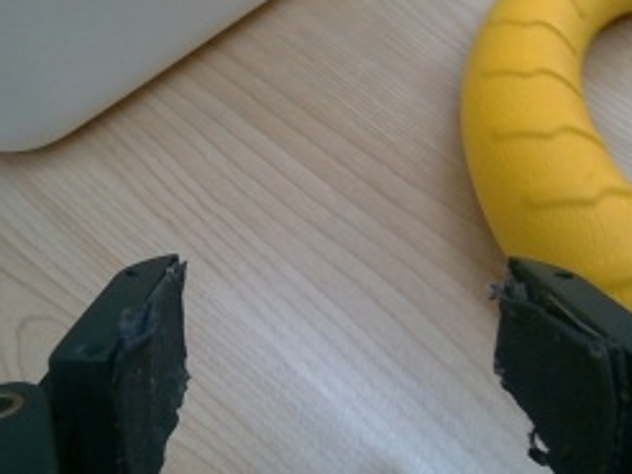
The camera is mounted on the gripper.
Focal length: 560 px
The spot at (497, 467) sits 0.156 meters from the camera.
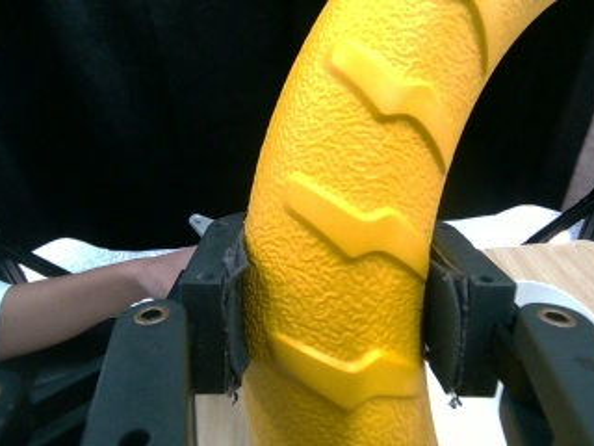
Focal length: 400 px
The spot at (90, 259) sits 1.397 meters from the camera.
